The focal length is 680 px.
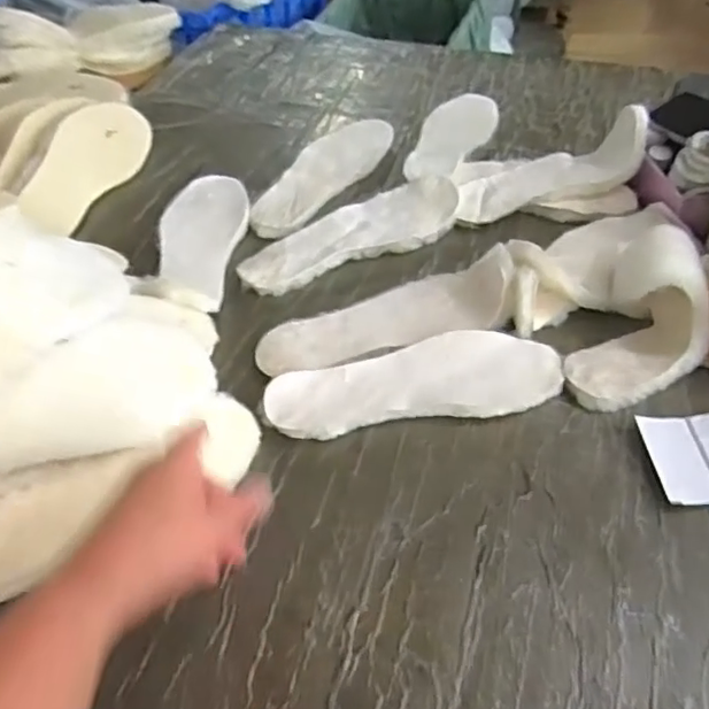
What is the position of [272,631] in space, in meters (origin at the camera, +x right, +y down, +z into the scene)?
(-0.057, 0.197, 0.478)

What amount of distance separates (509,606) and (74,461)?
33.1 cm

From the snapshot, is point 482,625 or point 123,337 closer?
point 482,625

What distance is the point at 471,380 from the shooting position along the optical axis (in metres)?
0.62

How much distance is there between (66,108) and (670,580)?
2.850ft

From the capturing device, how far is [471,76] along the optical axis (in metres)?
1.07

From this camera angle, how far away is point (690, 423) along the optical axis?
1.904ft

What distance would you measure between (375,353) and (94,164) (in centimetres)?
45.6

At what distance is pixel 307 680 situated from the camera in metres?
0.45

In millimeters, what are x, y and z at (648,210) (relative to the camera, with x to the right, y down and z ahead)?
(343, -167, 768)

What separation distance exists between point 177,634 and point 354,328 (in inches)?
12.74

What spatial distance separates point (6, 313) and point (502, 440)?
0.40m

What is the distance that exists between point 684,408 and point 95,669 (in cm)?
51.2

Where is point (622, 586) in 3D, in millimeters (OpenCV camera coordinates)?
(200, 173, 482)

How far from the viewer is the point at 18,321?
52.2 centimetres

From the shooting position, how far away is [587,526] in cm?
52.2

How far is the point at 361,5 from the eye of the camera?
1.70m

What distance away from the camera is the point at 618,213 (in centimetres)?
79.8

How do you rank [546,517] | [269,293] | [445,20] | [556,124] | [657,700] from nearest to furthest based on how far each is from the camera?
[657,700], [546,517], [269,293], [556,124], [445,20]

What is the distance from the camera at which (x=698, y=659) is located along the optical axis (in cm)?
43.9

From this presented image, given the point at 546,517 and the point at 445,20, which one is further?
the point at 445,20

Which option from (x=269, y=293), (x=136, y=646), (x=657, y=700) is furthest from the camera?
(x=269, y=293)

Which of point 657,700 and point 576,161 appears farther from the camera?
point 576,161
